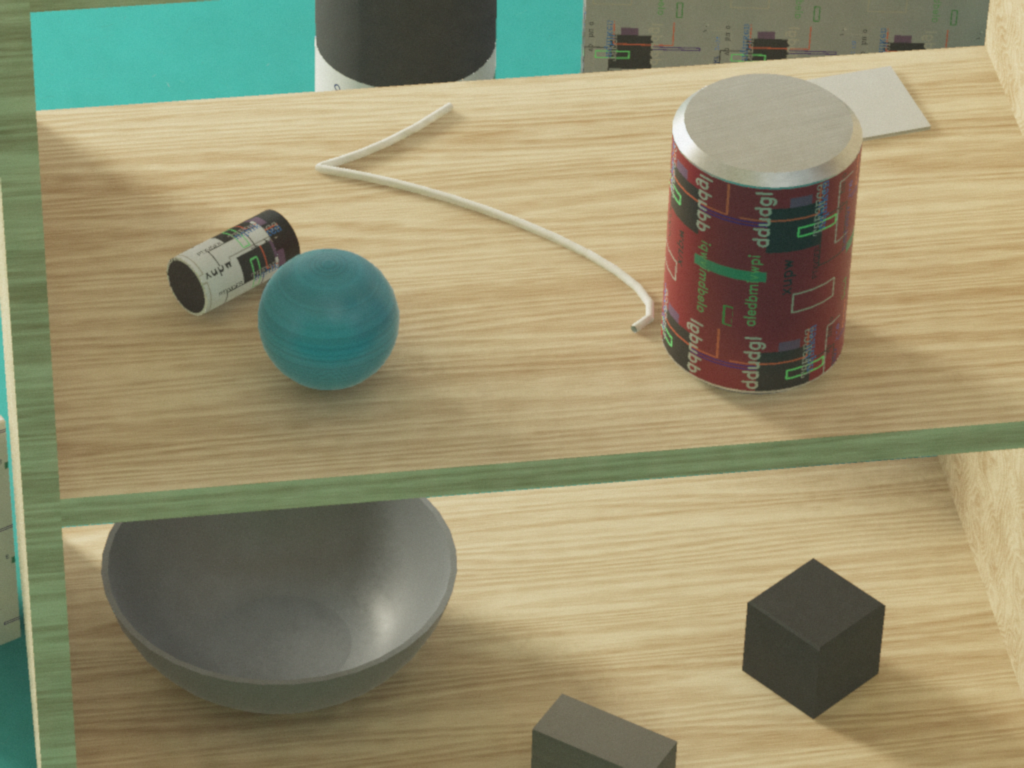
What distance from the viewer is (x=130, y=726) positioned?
6.051 feet

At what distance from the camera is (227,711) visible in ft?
6.080

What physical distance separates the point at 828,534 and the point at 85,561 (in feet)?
1.144

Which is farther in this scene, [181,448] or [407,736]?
[407,736]

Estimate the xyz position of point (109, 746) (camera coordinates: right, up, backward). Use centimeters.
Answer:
(-17.8, -16.0, -183.4)

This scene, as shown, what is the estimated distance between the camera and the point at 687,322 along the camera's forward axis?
64.71 inches

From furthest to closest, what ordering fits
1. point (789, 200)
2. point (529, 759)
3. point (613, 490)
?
1. point (613, 490)
2. point (529, 759)
3. point (789, 200)

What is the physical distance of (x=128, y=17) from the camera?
7.541 ft

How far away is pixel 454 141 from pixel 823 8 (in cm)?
21.8

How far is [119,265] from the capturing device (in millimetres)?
1711

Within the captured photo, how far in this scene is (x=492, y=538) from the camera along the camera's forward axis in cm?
194.7

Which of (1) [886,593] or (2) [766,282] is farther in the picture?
(1) [886,593]

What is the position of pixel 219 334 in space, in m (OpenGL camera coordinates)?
(-0.118, 0.020, -1.677)

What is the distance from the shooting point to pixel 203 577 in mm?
1904

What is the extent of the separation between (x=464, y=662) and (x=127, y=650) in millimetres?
153

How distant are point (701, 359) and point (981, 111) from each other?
234 millimetres

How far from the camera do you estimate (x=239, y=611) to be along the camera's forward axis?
6.228 feet
